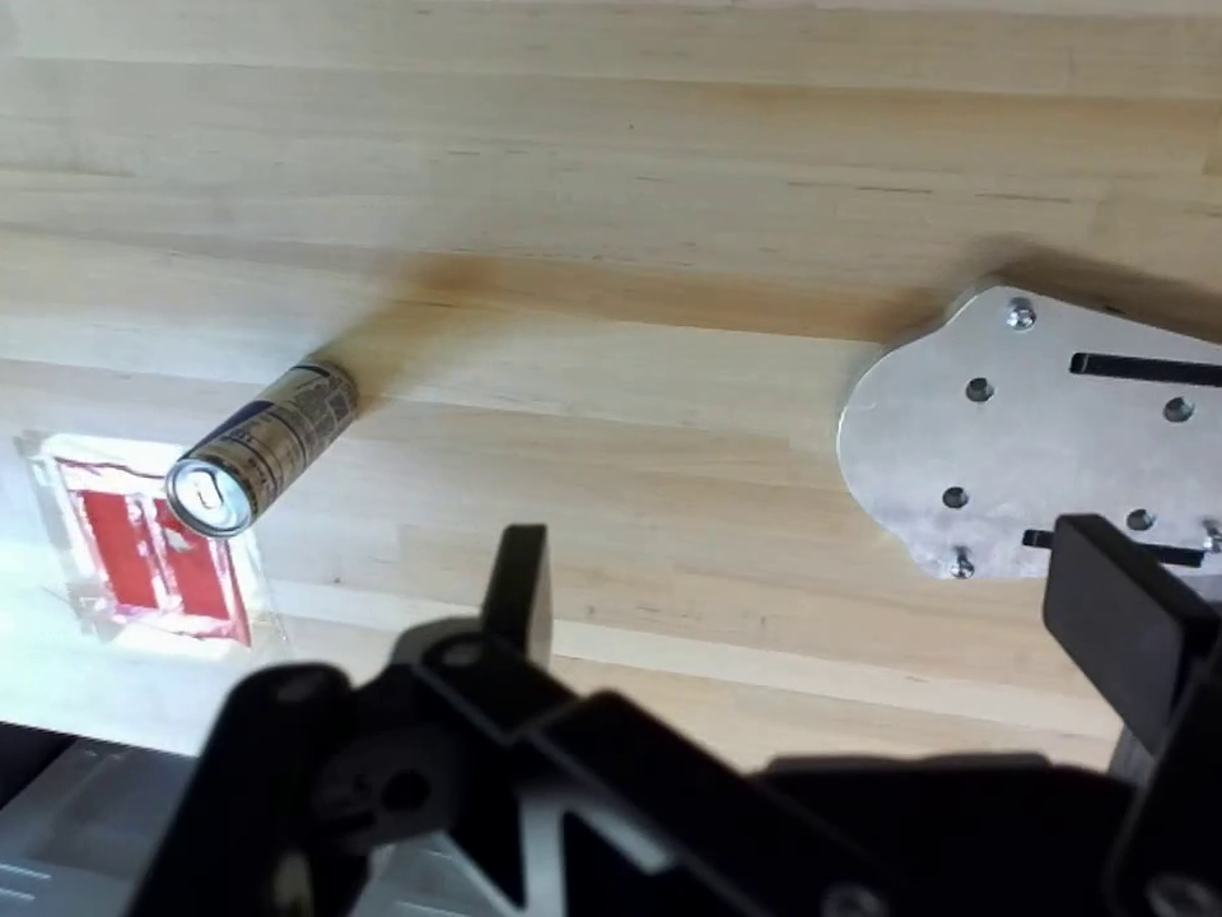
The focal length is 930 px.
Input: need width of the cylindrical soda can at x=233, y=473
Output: 2 inches
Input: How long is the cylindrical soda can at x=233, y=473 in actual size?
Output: 5 inches
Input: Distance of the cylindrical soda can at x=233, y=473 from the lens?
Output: 20 inches
